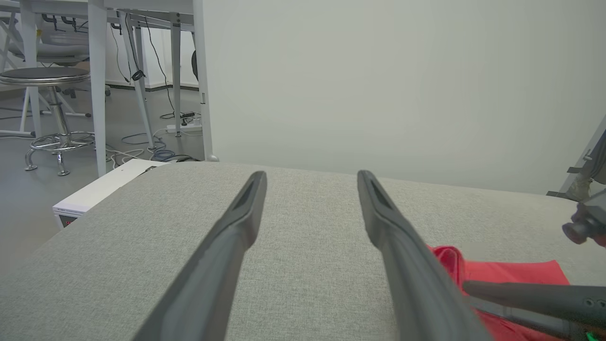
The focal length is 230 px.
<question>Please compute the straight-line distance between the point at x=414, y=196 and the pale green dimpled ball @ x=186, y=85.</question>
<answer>I can't spot any pale green dimpled ball.</answer>
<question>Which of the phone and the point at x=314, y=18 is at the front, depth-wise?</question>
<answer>I can't find the phone in this picture.</answer>
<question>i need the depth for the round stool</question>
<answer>37.6 inches</answer>
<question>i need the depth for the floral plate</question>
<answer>I'd need a view that shows the floral plate, and this one doesn't.</answer>
